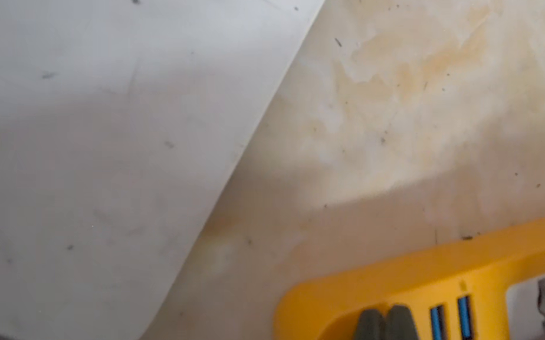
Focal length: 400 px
Depth reading at the surface at (525, 8)?
Approx. 0.153 meters
If I'm looking through this camera, how far away is the surface at (288, 83)?
Approx. 0.127 meters
The surface at (440, 125) or the surface at (30, 35), which one's closer?
The surface at (30, 35)
From the camera, how far is the surface at (388, 230)?
Approx. 0.135 meters
camera to the surface at (281, 104) distance pls
Approx. 0.126 meters
Say the depth of the surface at (463, 167).
Approx. 0.143 meters
